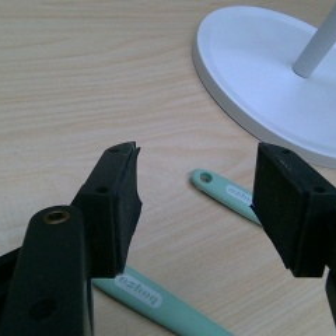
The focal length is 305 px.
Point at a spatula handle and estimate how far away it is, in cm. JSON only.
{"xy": [227, 196], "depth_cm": 18.6}
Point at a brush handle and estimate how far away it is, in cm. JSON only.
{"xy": [161, 304], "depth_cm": 14.1}
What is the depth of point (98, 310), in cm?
13.9
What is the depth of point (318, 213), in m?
0.079
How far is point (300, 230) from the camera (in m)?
0.082
